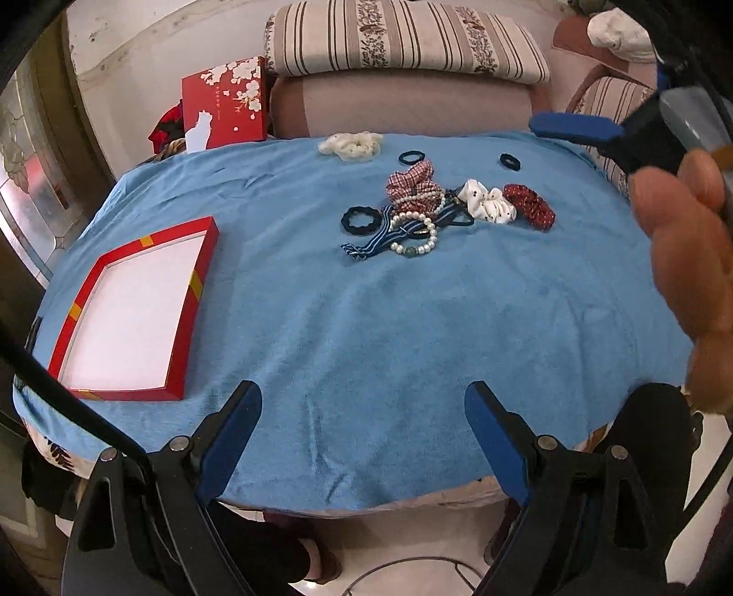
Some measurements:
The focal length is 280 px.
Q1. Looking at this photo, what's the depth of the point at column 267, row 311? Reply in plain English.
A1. From where the picture was taken, the point at column 267, row 311 is about 27.6 centimetres away.

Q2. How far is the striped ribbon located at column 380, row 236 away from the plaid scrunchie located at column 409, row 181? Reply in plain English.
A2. The distance from the striped ribbon located at column 380, row 236 to the plaid scrunchie located at column 409, row 181 is 10.2 centimetres.

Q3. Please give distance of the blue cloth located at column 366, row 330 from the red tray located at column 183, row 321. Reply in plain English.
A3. Measured in 3D, the distance from the blue cloth located at column 366, row 330 to the red tray located at column 183, row 321 is 18.7 centimetres.

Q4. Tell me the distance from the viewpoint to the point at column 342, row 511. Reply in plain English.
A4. The scene depth at the point at column 342, row 511 is 18.1 centimetres.

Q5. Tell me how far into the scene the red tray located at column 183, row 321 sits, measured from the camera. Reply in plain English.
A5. In camera coordinates, the red tray located at column 183, row 321 has a depth of 24.3 centimetres.

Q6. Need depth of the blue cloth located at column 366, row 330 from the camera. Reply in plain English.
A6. The distance between the lens and the blue cloth located at column 366, row 330 is 25.7 centimetres.

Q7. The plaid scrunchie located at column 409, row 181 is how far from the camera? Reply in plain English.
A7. Measured from the camera, the plaid scrunchie located at column 409, row 181 is 36.0 centimetres away.

